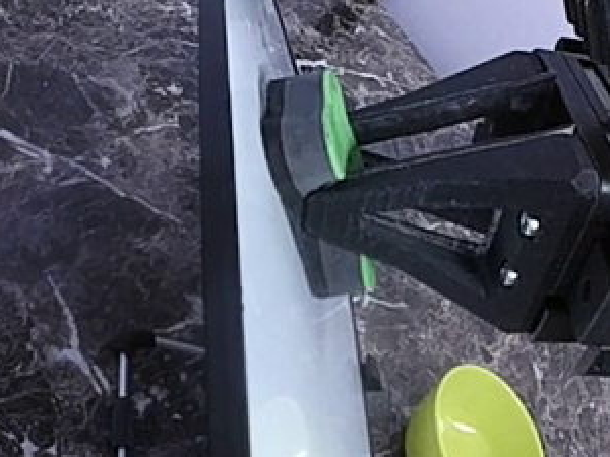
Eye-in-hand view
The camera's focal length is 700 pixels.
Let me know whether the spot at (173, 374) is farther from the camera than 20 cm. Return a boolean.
true
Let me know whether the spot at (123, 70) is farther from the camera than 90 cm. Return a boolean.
false
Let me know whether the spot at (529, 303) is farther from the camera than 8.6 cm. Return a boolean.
true
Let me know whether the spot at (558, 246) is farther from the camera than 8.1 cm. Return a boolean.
true
